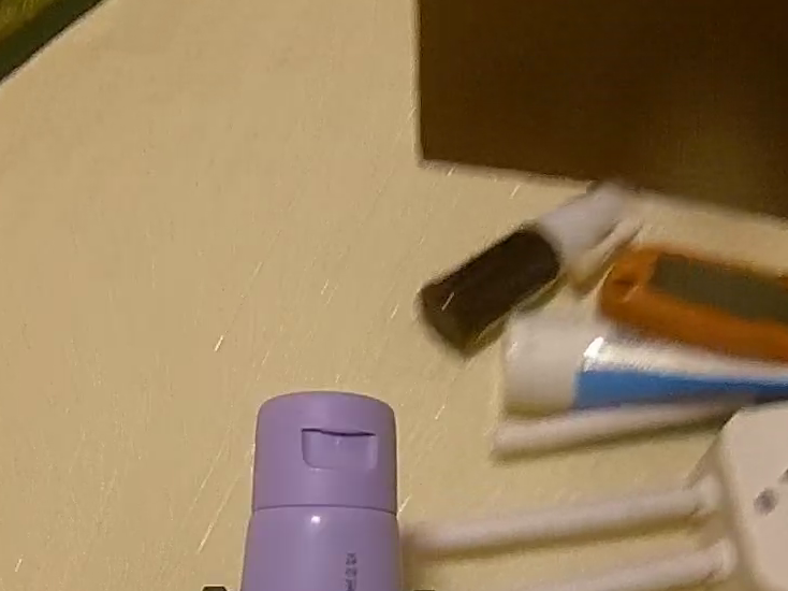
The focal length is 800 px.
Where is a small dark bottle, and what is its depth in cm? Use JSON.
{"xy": [506, 285], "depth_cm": 25.6}
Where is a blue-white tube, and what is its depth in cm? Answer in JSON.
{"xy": [656, 378], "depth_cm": 22.5}
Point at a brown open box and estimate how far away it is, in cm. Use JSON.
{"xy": [755, 52], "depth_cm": 21.4}
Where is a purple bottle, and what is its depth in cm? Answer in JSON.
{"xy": [317, 567], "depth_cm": 13.9}
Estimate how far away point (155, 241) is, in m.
0.302
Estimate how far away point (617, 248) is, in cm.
26.7
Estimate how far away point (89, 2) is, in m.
0.378
